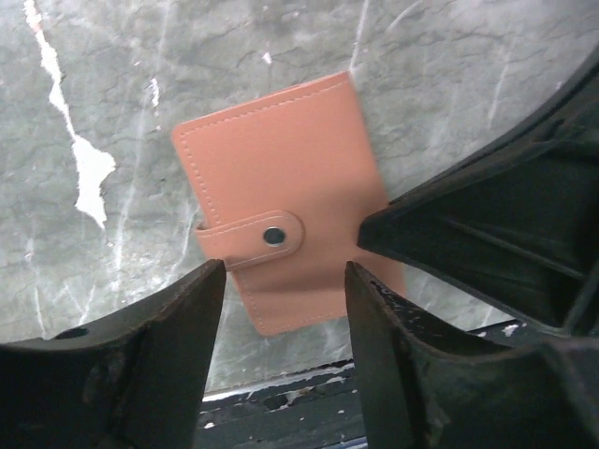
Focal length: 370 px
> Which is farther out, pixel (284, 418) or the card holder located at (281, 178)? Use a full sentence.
Between the card holder located at (281, 178) and pixel (284, 418), the one that lies farther from the camera is pixel (284, 418).
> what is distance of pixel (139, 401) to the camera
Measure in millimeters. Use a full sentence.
Pixel (139, 401) appears at a camera distance of 72 millimeters.
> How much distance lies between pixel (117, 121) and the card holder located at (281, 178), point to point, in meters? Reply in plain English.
Straight-line distance, pixel (117, 121) to the card holder located at (281, 178): 0.072 meters.
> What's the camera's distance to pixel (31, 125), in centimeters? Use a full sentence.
The z-distance from the camera to pixel (31, 125) is 14.5 centimeters.
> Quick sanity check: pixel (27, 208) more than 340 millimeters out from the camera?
no
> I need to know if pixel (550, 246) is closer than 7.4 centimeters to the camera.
no
